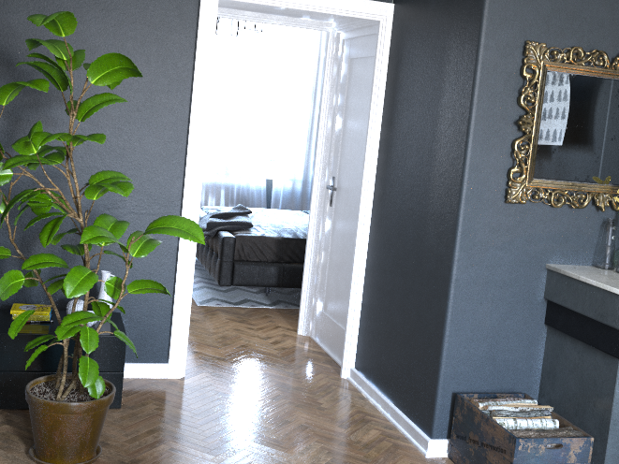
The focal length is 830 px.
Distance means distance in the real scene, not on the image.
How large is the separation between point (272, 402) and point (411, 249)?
3.73 feet

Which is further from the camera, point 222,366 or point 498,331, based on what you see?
point 222,366

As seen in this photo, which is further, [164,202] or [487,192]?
[164,202]

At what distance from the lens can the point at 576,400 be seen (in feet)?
12.9

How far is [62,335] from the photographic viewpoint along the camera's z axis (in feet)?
11.2

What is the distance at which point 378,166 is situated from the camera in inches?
194

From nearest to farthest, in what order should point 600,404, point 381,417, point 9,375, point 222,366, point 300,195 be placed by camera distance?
point 600,404 → point 9,375 → point 381,417 → point 222,366 → point 300,195

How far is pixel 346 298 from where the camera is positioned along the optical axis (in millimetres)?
5419

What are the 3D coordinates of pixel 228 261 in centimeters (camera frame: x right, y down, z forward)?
(-64, 23, 661)

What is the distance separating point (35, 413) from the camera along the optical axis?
349 cm

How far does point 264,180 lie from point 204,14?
5005mm

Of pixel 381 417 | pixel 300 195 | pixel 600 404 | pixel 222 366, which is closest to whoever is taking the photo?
pixel 600 404

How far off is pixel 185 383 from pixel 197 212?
3.18ft

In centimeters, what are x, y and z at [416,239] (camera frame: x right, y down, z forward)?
(56, 4, 437)

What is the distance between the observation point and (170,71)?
455 centimetres

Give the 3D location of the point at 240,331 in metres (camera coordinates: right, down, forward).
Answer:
(-0.49, 0.71, 5.95)

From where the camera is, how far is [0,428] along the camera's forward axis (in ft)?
12.7

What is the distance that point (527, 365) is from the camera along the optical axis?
418 centimetres

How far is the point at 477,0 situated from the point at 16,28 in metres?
2.36

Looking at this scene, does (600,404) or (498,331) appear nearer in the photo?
(600,404)

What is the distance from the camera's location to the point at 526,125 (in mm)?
3927

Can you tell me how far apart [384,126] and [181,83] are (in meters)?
1.21

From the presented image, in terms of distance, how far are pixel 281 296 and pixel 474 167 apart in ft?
11.7
